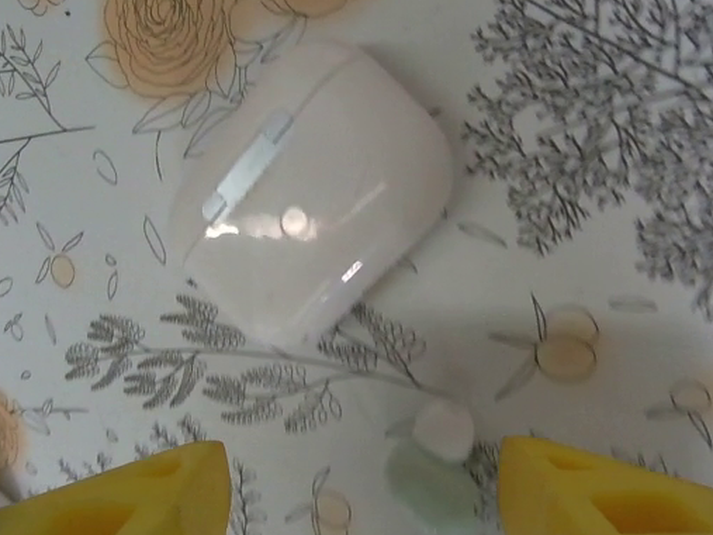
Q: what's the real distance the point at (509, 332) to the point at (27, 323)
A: 140 mm
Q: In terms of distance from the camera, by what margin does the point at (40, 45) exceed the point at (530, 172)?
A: 43 mm
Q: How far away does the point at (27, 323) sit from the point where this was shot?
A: 164 mm
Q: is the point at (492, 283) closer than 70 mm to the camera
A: no
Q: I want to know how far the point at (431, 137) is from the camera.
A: 98 mm
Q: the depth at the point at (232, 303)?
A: 113 mm
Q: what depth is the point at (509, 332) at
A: 111 mm
